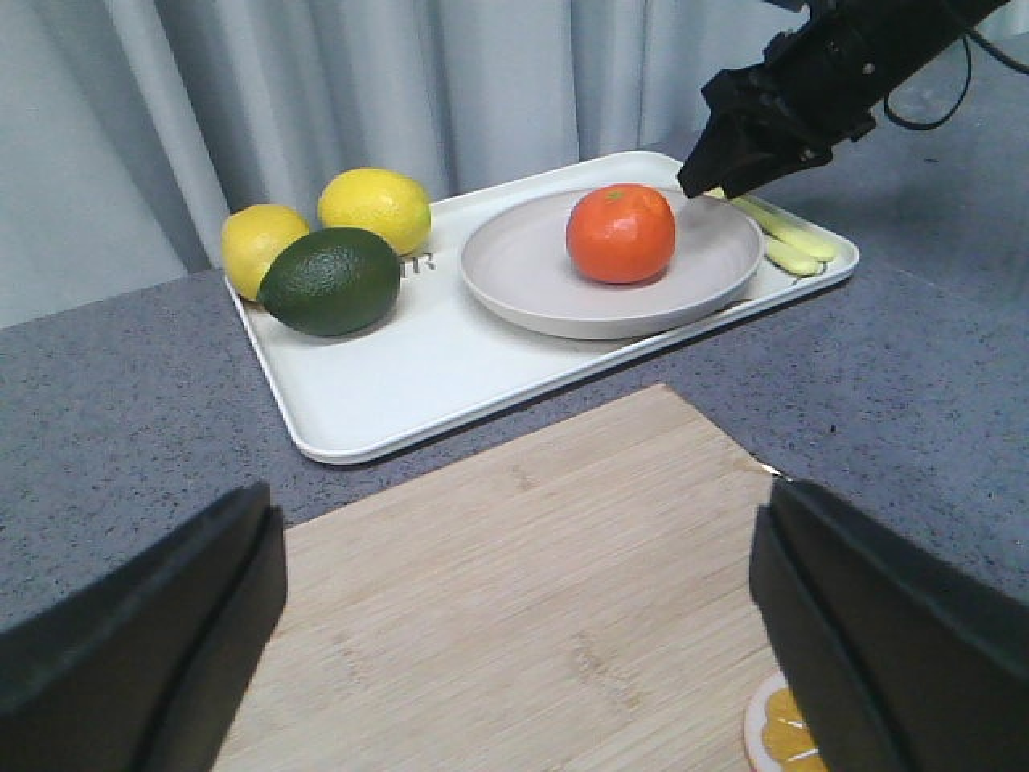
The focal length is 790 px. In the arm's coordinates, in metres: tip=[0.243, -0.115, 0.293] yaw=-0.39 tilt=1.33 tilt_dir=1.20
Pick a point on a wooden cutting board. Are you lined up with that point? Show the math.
Wooden cutting board: pixel (529, 565)
Going straight down, the gripper lands: below the picture
Error right in the picture ≈ -0.001 m
Error up in the picture ≈ 0.141 m
Picture right, in the arm's axes = (cos(yaw), sin(yaw)) = (cos(-0.39), sin(-0.39)) = (0.925, -0.380)
Picture up, in the arm's axes = (-sin(yaw), cos(yaw)) = (0.380, 0.925)
Move = error right × picture right + error up × picture up = -0.001 × (0.925, -0.380) + 0.141 × (0.380, 0.925) = (0.053, 0.131) m
New position = tip + move = (0.243, -0.115) + (0.053, 0.131) = (0.296, 0.016) m
Length of the move = √(0.053² + 0.131²) = 0.141 m
Lined up (within 0.02 m)? 0.141 ≥ 0.02, so no
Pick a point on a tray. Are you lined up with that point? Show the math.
Tray: pixel (385, 369)
Going straight down, the gripper lands: below the picture
Error right in the picture ≈ -0.085 m
Error up in the picture ≈ 0.309 m
Picture right, in the arm's axes = (cos(yaw), sin(yaw)) = (cos(-0.39), sin(-0.39)) = (0.925, -0.380)
Picture up, in the arm's axes = (-sin(yaw), cos(yaw)) = (0.380, 0.925)
Move = error right × picture right + error up × picture up = -0.085 × (0.925, -0.380) + 0.309 × (0.380, 0.925) = (0.039, 0.318) m
New position = tip + move = (0.243, -0.115) + (0.039, 0.318) = (0.282, 0.203) m
Length of the move = √(0.039² + 0.318²) = 0.320 m
Lined up (within 0.02 m)? 0.320 ≥ 0.02, so no
